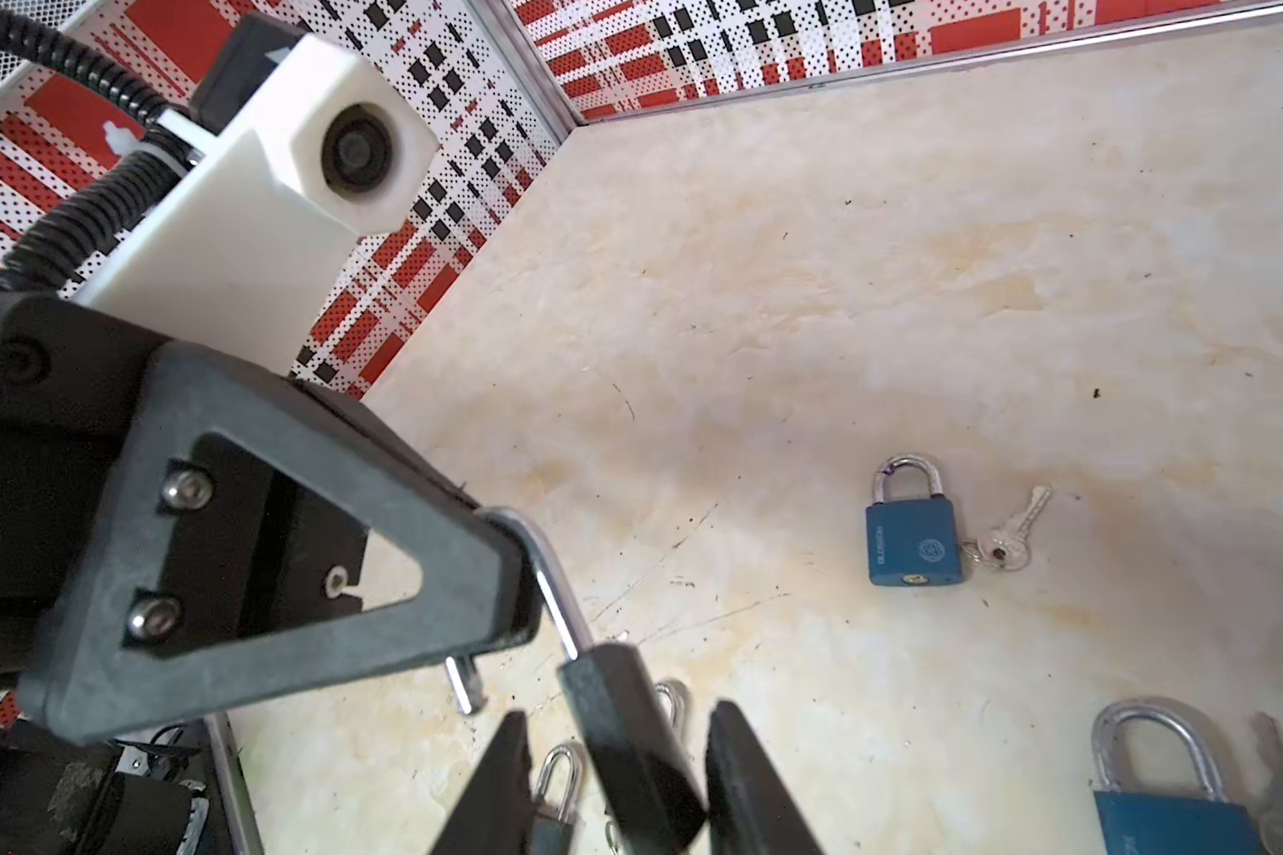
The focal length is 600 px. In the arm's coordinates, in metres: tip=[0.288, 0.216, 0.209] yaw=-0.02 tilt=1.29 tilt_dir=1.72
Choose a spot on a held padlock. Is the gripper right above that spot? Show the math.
Held padlock: at (623, 767)
Going straight down, the gripper lands at: (605, 747)
Offset right in the picture ≈ 0.007 m
Offset up in the picture ≈ -0.006 m
Picture right, in the arm's axes = (cos(yaw), sin(yaw)) = (cos(-0.02), sin(-0.02)) = (1.000, -0.020)
Picture up, in the arm's axes = (-sin(yaw), cos(yaw)) = (0.020, 1.000)
Move = offset right · picture right + offset up · picture up = 0.007 · (1.000, -0.020) + (-0.006) · (0.020, 1.000) = (0.007, -0.006) m
Target = tip + move = (0.288, 0.216) + (0.007, -0.006) = (0.295, 0.210) m
Distance to move = √(0.007² + (-0.006)²) = 0.009 m
Lined up (within 0.02 m)? 0.009 < 0.02, so yes
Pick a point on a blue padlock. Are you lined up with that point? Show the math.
Blue padlock: at (911, 540)
Going straight down, the gripper lands at: (605, 747)
Offset right in the picture ≈ 0.055 m
Offset up in the picture ≈ 0.118 m
Picture right, in the arm's axes = (cos(yaw), sin(yaw)) = (cos(-0.02), sin(-0.02)) = (1.000, -0.020)
Picture up, in the arm's axes = (-sin(yaw), cos(yaw)) = (0.020, 1.000)
Move = offset right · picture right + offset up · picture up = 0.055 · (1.000, -0.020) + 0.118 · (0.020, 1.000) = (0.057, 0.117) m
Target = tip + move = (0.288, 0.216) + (0.057, 0.117) = (0.345, 0.333) m
Distance to move = √(0.057² + 0.117²) = 0.130 m
Lined up (within 0.02 m)? 0.130 ≥ 0.02, so no
